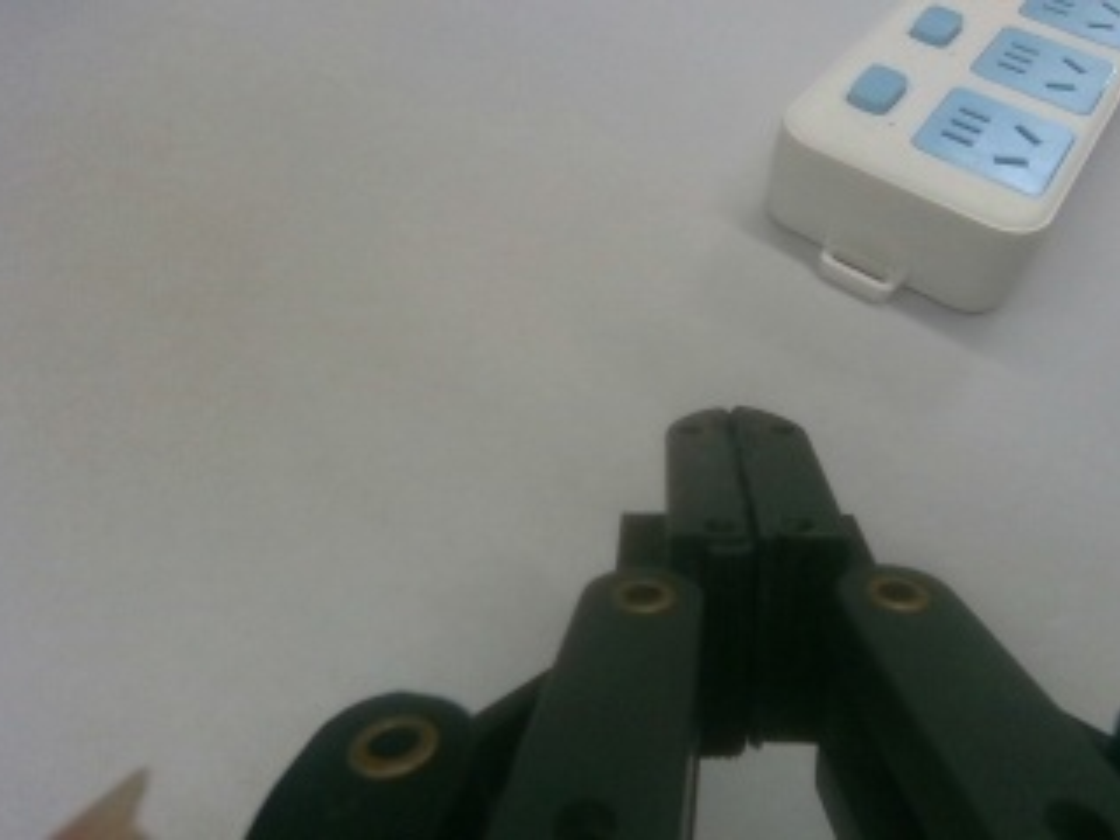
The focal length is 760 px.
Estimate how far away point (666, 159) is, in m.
0.223
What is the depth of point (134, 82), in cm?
22.5
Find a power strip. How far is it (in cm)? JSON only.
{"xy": [943, 131], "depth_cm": 19.0}
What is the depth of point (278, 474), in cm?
15.5
